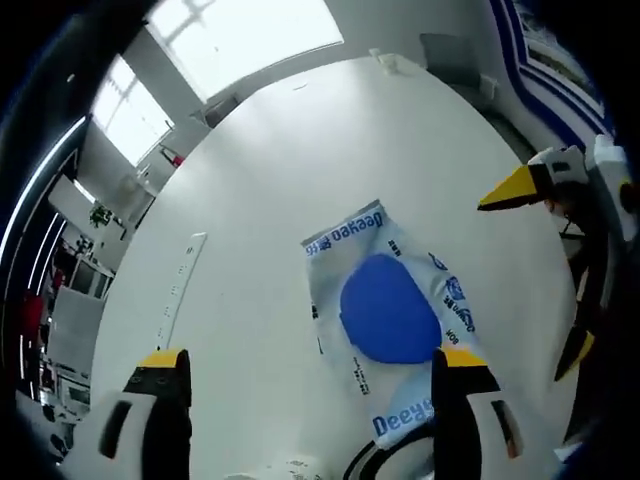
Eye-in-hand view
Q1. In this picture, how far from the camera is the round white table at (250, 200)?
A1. 367 millimeters

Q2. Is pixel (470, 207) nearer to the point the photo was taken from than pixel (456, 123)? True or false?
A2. true

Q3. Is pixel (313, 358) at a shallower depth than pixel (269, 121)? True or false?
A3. true

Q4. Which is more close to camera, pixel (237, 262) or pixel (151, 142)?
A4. pixel (237, 262)

